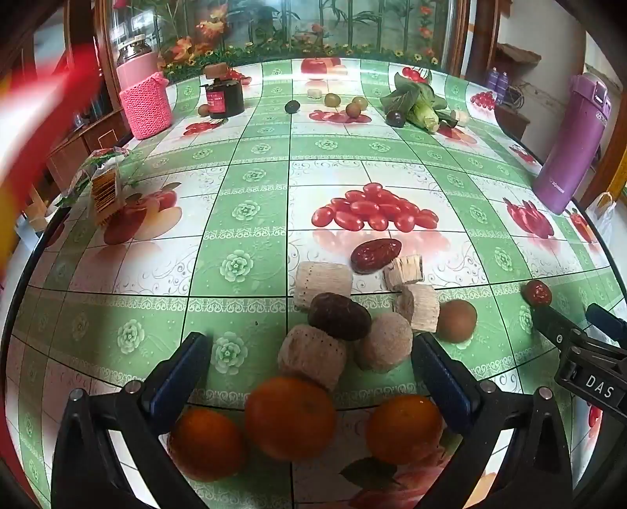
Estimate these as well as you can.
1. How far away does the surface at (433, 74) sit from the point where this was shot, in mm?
approximately 342mm
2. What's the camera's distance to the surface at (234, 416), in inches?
approximately 3.5in
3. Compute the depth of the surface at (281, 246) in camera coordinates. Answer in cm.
approximately 14.7cm
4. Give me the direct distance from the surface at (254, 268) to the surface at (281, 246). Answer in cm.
approximately 2.2cm
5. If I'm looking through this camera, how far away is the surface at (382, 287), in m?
approximately 0.132m
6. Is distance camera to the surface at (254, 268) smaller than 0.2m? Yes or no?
yes
